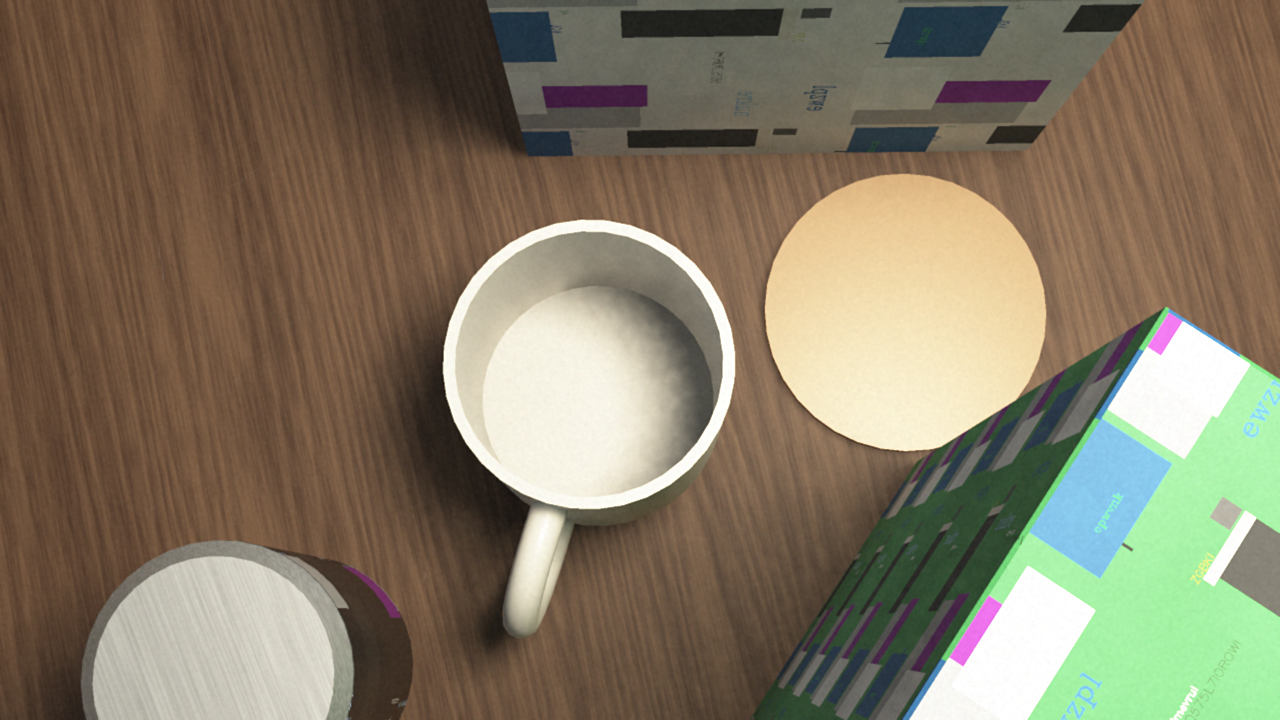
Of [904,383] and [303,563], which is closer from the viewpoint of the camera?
[303,563]

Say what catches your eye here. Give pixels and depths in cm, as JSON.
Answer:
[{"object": "mug", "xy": [586, 385], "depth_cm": 57.9}]

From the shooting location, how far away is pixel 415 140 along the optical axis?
1.950 ft

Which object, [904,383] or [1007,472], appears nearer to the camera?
[1007,472]

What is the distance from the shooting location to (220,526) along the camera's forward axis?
57.8cm

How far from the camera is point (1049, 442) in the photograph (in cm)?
32.6

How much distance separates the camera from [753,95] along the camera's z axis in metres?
0.527

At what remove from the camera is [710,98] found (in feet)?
1.736

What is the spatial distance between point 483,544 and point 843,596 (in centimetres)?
11.7

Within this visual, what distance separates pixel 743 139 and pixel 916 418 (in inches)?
3.96

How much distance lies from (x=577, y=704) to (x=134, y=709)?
15.9 centimetres

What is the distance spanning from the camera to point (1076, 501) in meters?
0.292

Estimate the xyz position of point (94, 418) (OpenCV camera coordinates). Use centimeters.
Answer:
(-16.9, 1.8, 58.3)

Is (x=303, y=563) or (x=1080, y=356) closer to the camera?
(x=303, y=563)

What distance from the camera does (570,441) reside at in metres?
0.577

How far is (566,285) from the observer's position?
575mm

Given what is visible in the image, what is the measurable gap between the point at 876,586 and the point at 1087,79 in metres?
0.218

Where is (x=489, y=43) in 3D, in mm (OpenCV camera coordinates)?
(-48, -101, 599)
